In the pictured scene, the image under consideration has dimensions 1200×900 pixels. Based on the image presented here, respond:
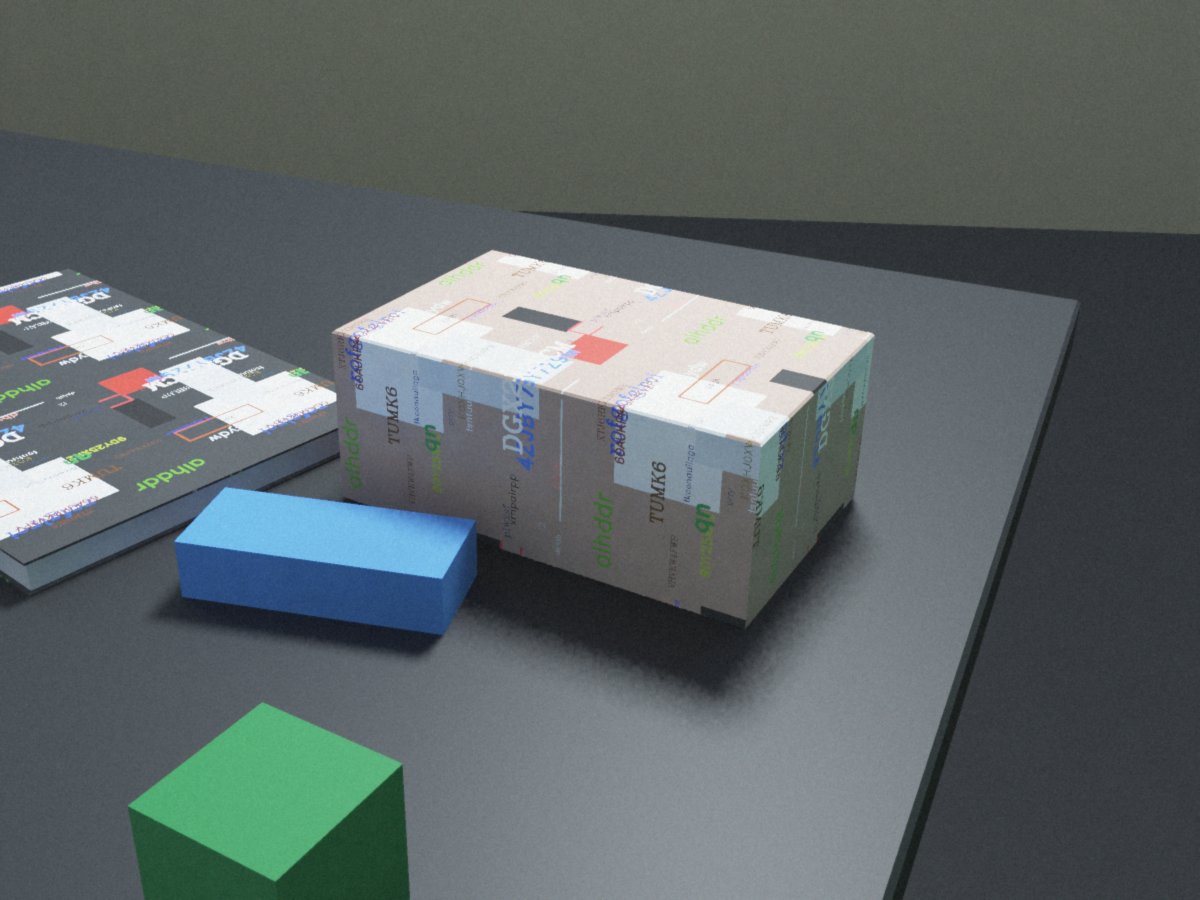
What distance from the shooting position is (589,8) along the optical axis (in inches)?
126.84

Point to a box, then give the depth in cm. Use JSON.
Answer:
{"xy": [607, 426], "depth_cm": 42.4}

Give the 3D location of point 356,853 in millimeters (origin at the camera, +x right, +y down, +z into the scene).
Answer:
(-54, 89, 300)

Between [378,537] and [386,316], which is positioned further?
[386,316]

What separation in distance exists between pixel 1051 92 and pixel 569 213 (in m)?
1.20

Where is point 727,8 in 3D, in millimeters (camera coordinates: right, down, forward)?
(300, -1039, 3210)

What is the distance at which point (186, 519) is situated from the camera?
0.48m

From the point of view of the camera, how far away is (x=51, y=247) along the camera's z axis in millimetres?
728

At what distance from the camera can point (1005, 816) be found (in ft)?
5.06

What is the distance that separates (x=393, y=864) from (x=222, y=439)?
0.775 feet

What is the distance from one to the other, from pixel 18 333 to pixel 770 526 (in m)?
0.36

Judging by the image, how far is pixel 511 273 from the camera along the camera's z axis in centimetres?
52.0

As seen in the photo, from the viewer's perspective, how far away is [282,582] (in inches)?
16.83

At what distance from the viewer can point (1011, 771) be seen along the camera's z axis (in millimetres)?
1609

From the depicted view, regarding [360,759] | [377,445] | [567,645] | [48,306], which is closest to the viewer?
[360,759]

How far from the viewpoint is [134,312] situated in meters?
0.62

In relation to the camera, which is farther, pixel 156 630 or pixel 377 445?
pixel 377 445

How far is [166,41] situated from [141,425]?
120.96 inches
